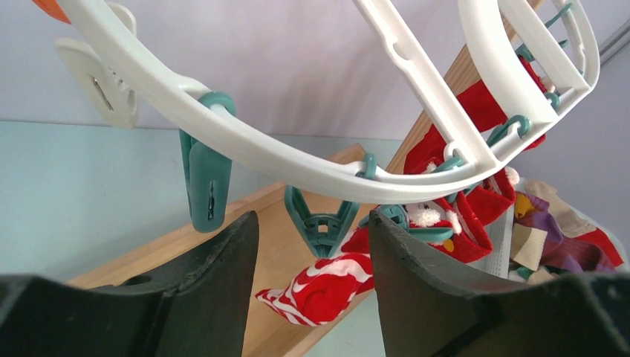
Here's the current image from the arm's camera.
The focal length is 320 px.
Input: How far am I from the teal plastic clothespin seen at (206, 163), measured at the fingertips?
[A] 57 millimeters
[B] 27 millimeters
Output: [A] 57 millimeters
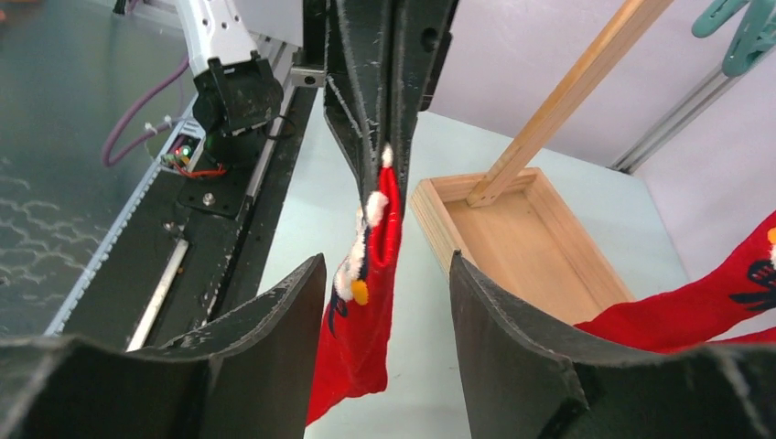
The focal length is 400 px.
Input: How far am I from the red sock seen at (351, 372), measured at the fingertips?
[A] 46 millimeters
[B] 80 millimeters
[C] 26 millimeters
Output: [B] 80 millimeters
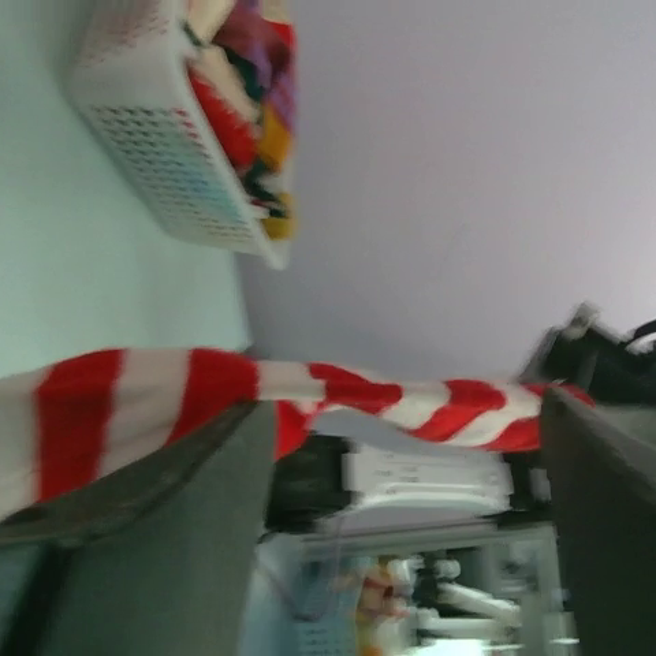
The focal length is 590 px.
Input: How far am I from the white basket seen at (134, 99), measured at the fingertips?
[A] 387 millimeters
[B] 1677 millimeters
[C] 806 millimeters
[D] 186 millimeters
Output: [A] 387 millimeters
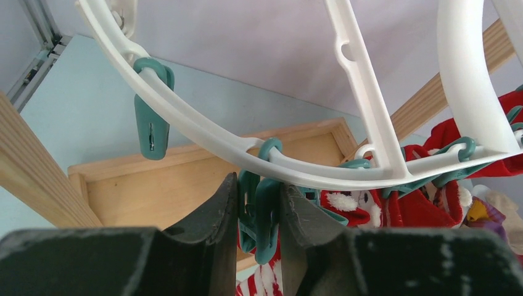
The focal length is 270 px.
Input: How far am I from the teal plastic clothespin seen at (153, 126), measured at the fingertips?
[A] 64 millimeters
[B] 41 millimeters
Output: [A] 64 millimeters
